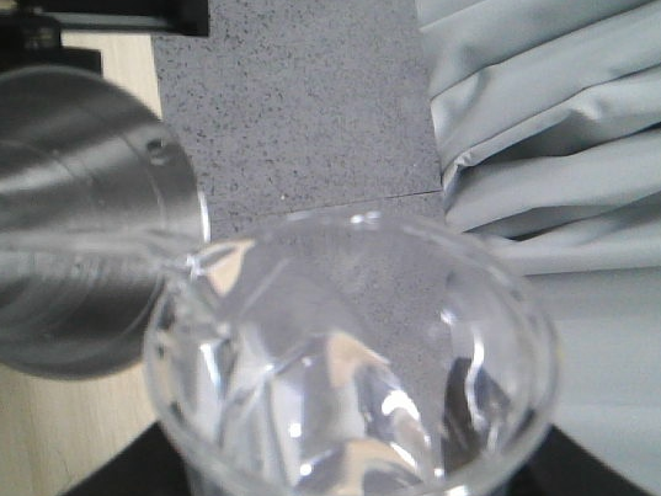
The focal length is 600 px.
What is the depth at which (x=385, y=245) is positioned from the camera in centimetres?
19.7

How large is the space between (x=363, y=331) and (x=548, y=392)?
0.860ft

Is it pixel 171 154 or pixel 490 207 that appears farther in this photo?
pixel 490 207

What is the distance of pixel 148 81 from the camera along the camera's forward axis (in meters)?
0.273

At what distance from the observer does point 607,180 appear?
0.455m

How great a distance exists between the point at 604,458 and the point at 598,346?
92mm

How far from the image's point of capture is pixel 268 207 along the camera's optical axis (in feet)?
1.169

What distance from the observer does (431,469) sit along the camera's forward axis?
0.082 metres

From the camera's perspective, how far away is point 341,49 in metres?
0.438

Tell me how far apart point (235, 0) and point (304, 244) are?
0.213 metres

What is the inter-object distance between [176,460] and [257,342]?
2.1 cm

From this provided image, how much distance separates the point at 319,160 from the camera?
40.3 centimetres

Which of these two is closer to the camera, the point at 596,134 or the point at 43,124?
the point at 43,124

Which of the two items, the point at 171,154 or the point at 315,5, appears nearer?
the point at 171,154

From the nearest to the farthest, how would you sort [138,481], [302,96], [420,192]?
[138,481] < [302,96] < [420,192]

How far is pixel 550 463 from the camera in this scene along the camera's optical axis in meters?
0.077

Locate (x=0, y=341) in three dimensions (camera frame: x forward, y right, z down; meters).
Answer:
(0.097, -0.052, 0.015)

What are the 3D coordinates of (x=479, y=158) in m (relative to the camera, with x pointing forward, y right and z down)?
(0.520, 0.130, -0.078)

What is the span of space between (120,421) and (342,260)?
149 mm

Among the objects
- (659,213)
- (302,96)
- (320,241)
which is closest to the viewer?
(320,241)

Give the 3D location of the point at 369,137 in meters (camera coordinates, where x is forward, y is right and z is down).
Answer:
(0.458, 0.030, -0.085)

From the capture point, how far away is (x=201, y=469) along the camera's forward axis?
0.258ft

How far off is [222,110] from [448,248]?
152 mm
